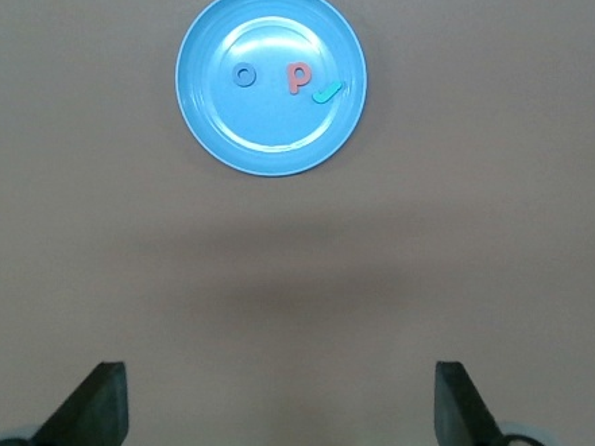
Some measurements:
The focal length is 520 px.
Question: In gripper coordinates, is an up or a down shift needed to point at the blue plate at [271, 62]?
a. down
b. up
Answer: b

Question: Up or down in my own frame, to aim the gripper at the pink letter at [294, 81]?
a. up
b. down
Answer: a

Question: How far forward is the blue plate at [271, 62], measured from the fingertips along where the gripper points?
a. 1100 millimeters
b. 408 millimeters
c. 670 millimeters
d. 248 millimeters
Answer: b

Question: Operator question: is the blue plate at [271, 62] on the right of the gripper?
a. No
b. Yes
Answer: a

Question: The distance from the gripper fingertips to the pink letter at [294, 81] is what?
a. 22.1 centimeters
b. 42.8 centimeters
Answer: b

